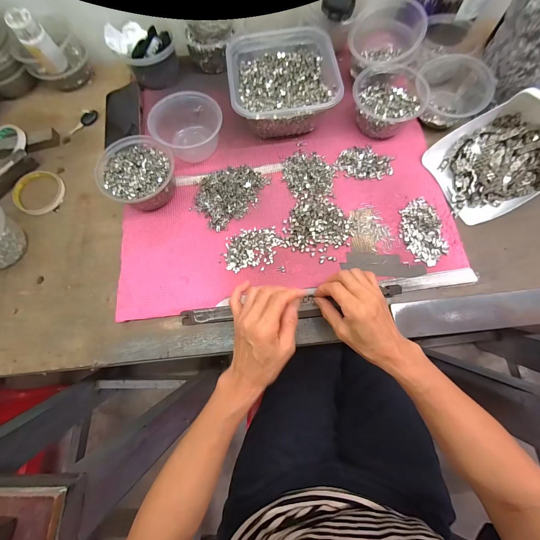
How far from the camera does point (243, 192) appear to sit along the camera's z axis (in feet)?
1.434

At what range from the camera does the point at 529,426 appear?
1.538ft

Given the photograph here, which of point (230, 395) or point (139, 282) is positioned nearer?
point (230, 395)

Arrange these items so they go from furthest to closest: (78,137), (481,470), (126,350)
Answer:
(78,137), (126,350), (481,470)

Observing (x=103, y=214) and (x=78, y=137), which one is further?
(x=78, y=137)

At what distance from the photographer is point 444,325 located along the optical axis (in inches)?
14.85

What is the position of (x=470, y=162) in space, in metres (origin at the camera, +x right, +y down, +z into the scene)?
(0.319, -0.172, 0.422)

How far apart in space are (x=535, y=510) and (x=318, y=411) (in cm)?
28.4

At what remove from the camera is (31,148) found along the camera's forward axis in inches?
18.83

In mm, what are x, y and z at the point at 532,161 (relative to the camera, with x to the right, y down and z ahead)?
(407, -168, 411)

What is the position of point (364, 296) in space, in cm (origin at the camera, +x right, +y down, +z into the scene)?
(11.2, 3.2, 31.3)

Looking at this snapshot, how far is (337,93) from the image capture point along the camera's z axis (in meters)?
0.407

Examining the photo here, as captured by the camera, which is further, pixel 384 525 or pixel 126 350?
pixel 126 350

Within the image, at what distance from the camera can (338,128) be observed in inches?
18.77

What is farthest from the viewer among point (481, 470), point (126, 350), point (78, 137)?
point (78, 137)

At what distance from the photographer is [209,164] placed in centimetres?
46.9

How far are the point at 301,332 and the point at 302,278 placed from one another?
0.079 m

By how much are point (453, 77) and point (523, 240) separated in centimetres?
32.1

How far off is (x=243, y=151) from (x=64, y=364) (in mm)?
440

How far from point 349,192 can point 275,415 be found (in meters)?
0.416

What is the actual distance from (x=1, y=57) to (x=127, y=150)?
0.342 meters

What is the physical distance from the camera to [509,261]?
15.92 inches

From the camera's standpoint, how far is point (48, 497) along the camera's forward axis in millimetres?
365
